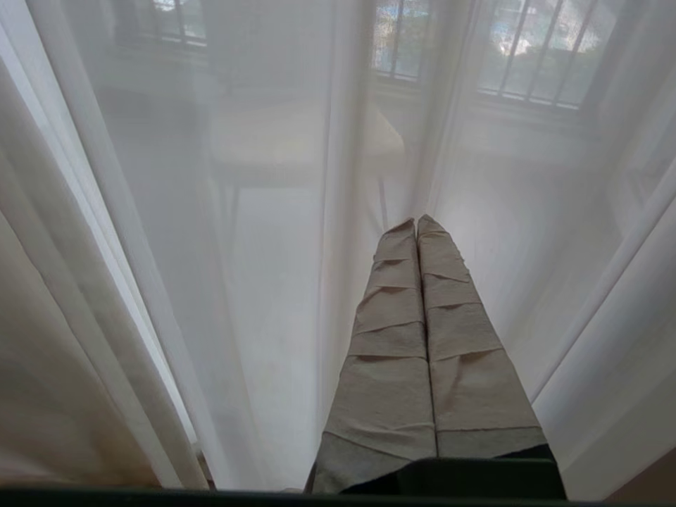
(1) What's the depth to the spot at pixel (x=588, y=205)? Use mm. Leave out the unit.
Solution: 473
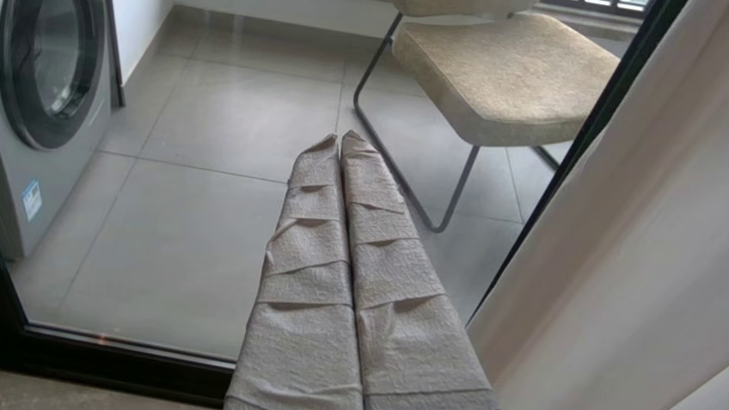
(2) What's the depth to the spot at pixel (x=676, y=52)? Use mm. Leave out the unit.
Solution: 516
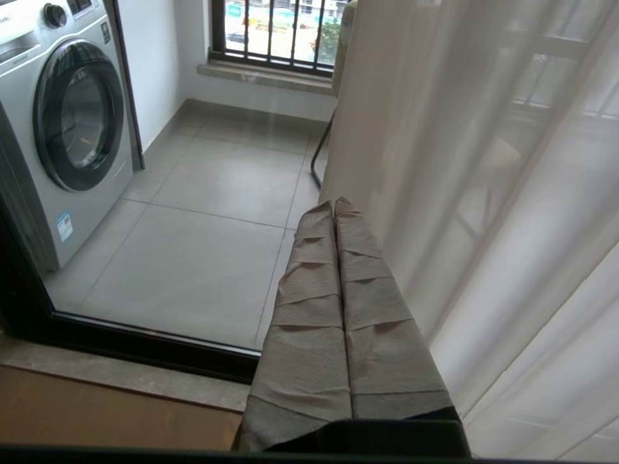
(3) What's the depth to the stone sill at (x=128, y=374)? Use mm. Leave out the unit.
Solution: 1154
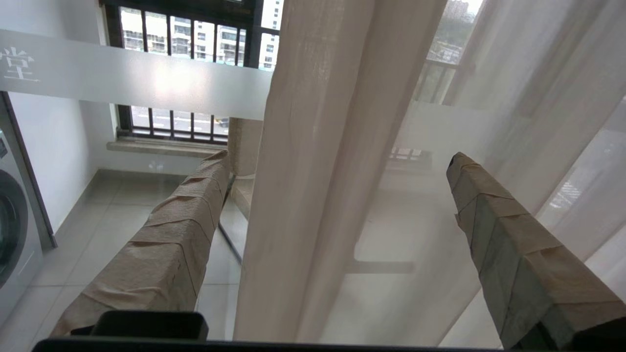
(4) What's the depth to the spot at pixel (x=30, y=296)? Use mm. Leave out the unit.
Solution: 1296
